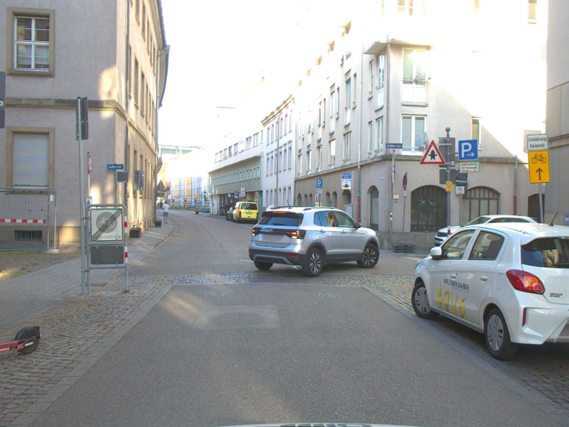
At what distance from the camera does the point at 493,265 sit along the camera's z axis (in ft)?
21.9

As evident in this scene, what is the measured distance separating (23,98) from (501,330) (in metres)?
20.3

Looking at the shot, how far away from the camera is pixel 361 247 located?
49.2 feet

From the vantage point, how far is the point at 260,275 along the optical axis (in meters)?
13.4

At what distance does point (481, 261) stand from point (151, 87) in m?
33.3

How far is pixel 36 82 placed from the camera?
21.7 meters

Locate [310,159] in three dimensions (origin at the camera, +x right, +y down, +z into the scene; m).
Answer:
(1.83, -3.58, 40.10)

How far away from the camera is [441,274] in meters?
8.16

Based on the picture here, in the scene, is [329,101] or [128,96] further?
[329,101]

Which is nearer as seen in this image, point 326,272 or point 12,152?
point 326,272

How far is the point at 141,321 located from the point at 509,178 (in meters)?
19.5

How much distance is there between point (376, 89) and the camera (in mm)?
24971

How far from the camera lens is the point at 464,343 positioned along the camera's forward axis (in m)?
6.92

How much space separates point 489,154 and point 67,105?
16.9 metres

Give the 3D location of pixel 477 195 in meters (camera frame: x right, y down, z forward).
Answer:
(8.06, -0.72, 23.89)

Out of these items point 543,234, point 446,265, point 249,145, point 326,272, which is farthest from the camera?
point 249,145

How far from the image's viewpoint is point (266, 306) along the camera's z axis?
9.05 meters

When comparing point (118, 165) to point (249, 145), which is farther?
point (249, 145)

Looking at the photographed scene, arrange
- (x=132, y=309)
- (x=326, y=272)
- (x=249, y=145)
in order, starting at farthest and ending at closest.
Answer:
(x=249, y=145) > (x=326, y=272) > (x=132, y=309)

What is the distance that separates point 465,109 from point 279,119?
29832 millimetres

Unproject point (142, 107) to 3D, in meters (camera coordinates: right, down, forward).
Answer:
(-7.82, -5.57, 31.86)

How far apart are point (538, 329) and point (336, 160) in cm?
2623

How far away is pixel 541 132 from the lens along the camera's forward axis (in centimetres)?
1133
